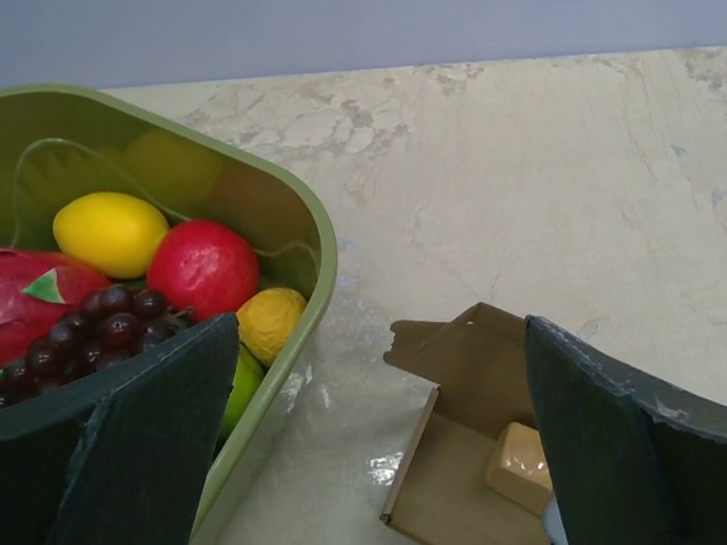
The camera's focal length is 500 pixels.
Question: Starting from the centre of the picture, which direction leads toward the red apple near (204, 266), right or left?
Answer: left

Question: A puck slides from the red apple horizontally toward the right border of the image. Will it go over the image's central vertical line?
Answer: yes

